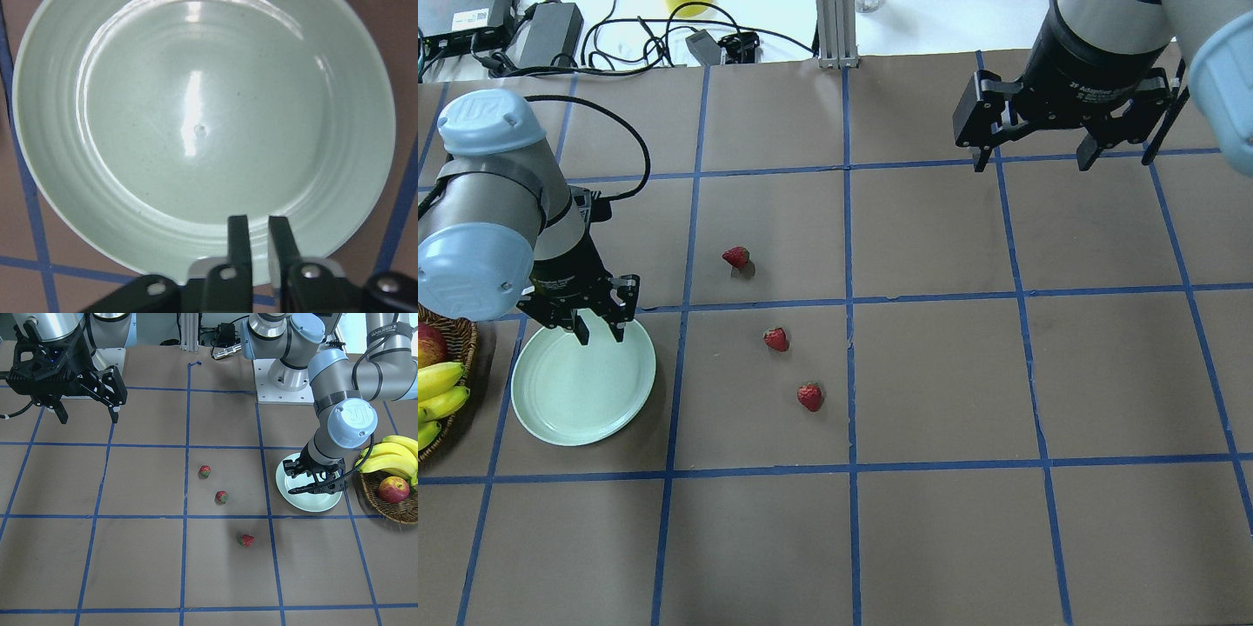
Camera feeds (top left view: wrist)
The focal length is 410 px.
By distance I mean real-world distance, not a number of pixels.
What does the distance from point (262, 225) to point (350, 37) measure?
12.5 cm

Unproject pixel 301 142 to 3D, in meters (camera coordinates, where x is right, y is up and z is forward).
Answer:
(0.051, 0.008, 0.225)

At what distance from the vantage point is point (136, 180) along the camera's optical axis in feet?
0.843

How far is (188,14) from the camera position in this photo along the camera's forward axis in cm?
20.1

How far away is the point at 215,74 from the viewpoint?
0.706 ft

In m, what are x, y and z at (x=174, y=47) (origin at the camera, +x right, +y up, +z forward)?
(-0.017, 0.056, 0.211)

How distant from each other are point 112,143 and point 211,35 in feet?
0.291

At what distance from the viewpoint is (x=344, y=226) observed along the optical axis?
0.228 m

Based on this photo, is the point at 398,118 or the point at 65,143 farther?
the point at 65,143

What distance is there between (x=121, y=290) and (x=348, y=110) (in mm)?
146

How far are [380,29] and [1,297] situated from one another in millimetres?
345

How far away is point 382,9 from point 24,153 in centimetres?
19.9

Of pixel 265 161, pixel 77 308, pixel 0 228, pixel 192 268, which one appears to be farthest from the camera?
pixel 77 308

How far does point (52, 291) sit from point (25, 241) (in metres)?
0.052

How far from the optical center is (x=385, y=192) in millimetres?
239

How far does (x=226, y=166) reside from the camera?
9.53 inches

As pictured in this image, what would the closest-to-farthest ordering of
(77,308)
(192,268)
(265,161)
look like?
1. (192,268)
2. (265,161)
3. (77,308)

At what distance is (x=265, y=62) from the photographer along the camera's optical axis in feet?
0.677

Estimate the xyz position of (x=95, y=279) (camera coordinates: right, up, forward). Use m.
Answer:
(-0.085, -0.093, 0.320)

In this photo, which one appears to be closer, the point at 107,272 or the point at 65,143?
the point at 65,143

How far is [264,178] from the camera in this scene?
0.241 m

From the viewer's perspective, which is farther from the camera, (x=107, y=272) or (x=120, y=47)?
(x=107, y=272)

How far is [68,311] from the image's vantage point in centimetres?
34.5
